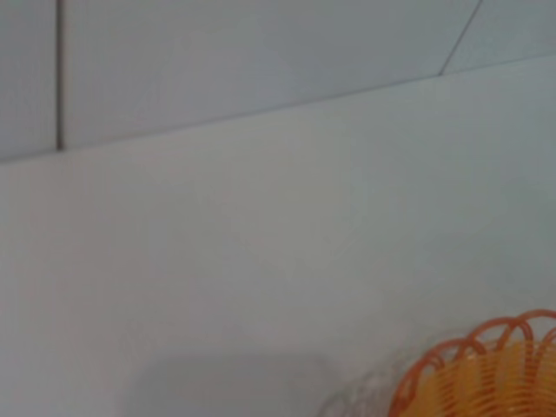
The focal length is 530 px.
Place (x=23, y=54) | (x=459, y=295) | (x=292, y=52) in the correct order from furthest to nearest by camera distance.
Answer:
(x=292, y=52) → (x=459, y=295) → (x=23, y=54)

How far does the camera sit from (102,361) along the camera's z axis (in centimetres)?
25.4

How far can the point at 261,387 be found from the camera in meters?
0.26

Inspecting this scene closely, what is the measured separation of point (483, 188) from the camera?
1.442 feet

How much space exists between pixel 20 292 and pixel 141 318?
0.06 metres

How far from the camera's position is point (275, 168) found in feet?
1.27

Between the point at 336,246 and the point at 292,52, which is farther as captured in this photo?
the point at 292,52

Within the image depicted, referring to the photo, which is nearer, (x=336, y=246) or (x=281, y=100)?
(x=336, y=246)

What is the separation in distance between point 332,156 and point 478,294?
5.81 inches

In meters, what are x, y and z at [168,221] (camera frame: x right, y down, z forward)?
(-0.063, 0.007, 0.326)

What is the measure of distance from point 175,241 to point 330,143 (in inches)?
6.72

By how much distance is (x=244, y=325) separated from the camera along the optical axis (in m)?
0.29

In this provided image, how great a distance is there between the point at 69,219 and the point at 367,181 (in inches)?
8.53

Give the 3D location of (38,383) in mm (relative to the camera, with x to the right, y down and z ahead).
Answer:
(-105, 77, 239)

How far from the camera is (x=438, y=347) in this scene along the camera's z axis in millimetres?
294

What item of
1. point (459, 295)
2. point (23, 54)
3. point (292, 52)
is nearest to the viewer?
point (23, 54)

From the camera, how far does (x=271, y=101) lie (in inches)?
16.88

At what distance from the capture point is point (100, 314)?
0.886 feet

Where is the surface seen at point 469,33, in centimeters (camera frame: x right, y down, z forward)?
(19.7, -17.7, 53.3)

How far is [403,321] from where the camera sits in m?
0.32

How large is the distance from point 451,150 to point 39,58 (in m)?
0.34

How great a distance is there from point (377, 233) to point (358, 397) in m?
0.13
